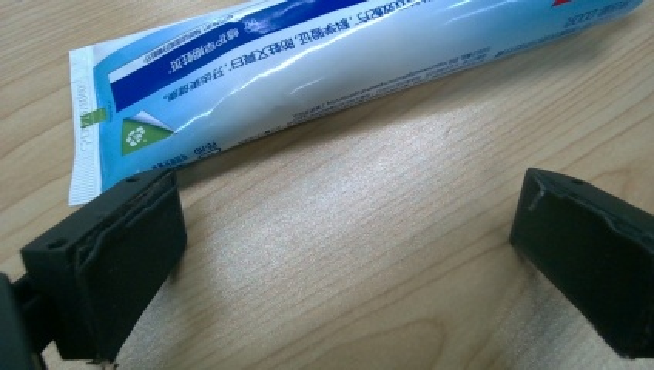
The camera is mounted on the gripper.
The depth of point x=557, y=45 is 12.8 cm.
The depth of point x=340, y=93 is 9.9 cm.
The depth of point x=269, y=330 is 8.8 cm.
